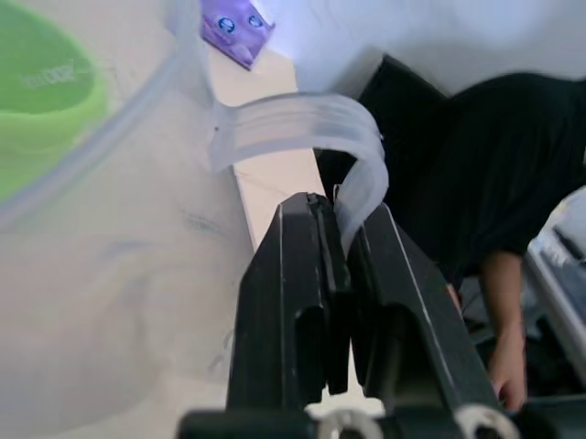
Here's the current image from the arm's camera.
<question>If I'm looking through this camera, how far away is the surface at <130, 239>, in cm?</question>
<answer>19.3 centimetres</answer>
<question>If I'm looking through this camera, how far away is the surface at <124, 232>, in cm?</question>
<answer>19.2 centimetres</answer>
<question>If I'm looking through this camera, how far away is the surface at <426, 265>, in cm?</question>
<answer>6.3 centimetres</answer>
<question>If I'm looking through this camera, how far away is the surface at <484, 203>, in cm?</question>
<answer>65.9 centimetres</answer>
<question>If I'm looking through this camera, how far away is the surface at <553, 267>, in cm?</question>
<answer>81.3 centimetres</answer>
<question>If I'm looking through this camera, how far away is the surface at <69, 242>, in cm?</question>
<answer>17.6 centimetres</answer>
